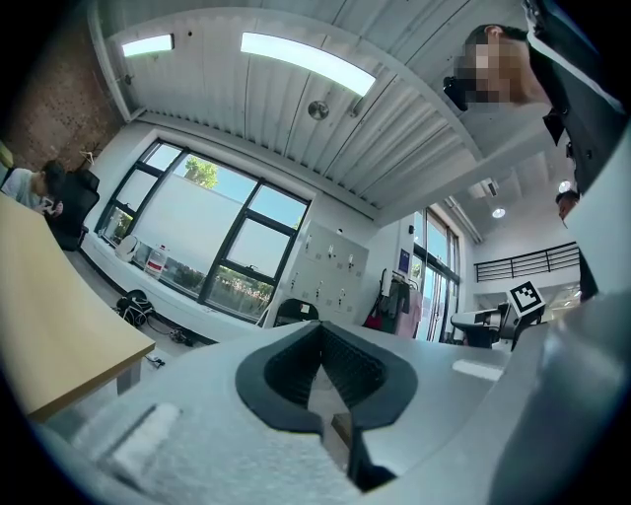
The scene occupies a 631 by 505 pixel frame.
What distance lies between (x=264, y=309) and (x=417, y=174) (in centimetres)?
291.6

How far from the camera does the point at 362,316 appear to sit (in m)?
2.205

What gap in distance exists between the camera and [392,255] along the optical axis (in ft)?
8.938

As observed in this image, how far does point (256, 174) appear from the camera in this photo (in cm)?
228.2

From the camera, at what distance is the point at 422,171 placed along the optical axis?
163.5 centimetres

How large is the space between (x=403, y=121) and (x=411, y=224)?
251.9 cm

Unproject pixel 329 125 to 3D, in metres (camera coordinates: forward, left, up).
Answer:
(1.526, -0.160, 1.500)

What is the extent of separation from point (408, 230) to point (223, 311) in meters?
3.866

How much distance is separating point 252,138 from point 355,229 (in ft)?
7.461

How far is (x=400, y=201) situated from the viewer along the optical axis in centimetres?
215.1

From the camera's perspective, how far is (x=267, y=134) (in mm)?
1844

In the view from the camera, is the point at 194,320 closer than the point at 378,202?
Yes

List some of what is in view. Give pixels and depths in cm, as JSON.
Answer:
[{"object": "folding chair", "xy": [295, 312], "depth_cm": 138.7}]

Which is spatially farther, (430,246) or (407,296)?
(430,246)

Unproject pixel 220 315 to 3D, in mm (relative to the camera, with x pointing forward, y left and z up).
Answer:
(1670, 1271, -890)

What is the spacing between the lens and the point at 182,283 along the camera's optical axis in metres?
1.652

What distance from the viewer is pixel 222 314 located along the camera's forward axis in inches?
68.33

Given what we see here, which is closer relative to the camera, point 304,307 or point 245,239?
point 304,307
